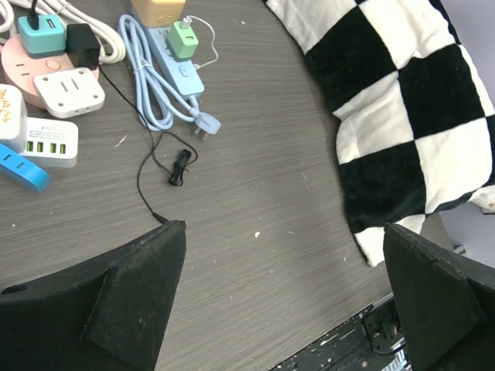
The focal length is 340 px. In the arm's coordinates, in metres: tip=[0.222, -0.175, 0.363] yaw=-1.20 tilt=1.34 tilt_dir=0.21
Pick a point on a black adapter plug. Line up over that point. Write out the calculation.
Black adapter plug: pixel (83, 45)
Spot straight below the gripper: (134, 296)
Gap right in the picture: about -0.121 m
Gap up in the picture: about 0.271 m
Picture right, in the arm's axes = (cos(yaw), sin(yaw)) = (cos(-1.20), sin(-1.20)) = (0.362, -0.932)
Picture up, in the arm's axes = (-sin(yaw), cos(yaw)) = (0.932, 0.362)
Move = gap right * picture right + gap up * picture up = -0.121 * (0.362, -0.932) + 0.271 * (0.932, 0.362) = (0.209, 0.211) m
New position = tip + move = (0.222, -0.175) + (0.209, 0.211) = (0.431, 0.036) m
Length of the move = sqrt(0.209^2 + 0.211^2) = 0.297 m
Lined up before moving (within 0.02 m)? 0.297 >= 0.02, so no
